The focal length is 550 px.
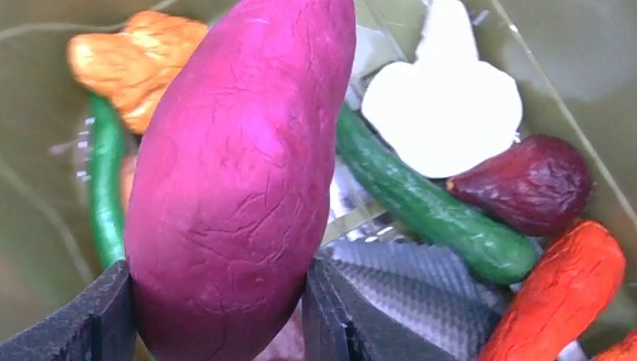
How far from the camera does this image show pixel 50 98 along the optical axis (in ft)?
0.871

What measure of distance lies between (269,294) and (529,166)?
0.654ft

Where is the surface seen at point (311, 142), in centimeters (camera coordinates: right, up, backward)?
(-0.2, 0.9, -12.6)

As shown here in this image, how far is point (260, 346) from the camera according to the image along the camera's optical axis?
0.433 ft

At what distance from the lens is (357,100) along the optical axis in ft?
1.086

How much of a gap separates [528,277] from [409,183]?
0.074 meters

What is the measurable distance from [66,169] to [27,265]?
6.6cm

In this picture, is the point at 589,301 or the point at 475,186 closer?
the point at 589,301

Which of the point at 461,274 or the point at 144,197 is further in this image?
the point at 461,274

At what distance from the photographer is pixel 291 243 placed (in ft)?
0.404

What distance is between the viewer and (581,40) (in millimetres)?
259

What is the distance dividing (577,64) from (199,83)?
0.207m

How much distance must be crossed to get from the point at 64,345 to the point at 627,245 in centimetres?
28.3

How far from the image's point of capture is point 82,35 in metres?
0.260

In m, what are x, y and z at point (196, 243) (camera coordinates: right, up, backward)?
(-0.026, -0.013, -0.115)

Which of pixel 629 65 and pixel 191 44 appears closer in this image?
pixel 629 65

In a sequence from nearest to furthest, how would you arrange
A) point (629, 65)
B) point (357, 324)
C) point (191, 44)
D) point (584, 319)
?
point (357, 324) < point (629, 65) < point (584, 319) < point (191, 44)

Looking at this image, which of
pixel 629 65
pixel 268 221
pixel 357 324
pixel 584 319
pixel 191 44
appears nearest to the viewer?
pixel 357 324

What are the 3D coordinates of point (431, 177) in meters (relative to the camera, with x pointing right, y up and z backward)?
(0.058, 0.001, -0.302)

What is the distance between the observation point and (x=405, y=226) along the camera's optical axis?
29.9 centimetres

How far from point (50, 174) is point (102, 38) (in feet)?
0.238

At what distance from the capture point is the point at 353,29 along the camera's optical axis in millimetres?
146

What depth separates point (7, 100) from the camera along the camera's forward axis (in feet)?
0.777
